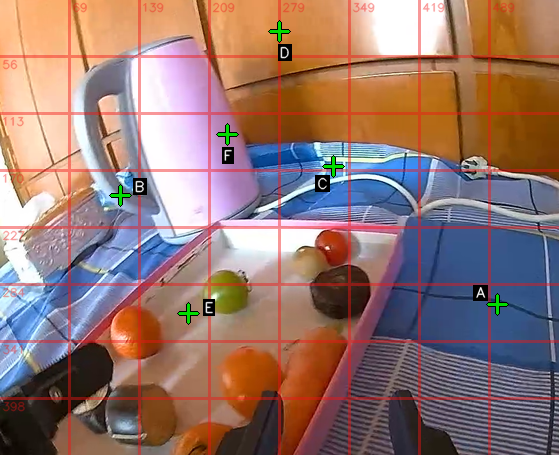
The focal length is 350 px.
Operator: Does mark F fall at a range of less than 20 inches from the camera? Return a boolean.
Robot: true
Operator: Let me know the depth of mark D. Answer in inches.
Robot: approx. 18.5 inches
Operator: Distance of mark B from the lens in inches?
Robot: approx. 13.9 inches
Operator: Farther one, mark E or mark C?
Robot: mark C
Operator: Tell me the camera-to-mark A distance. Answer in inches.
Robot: approx. 7.9 inches
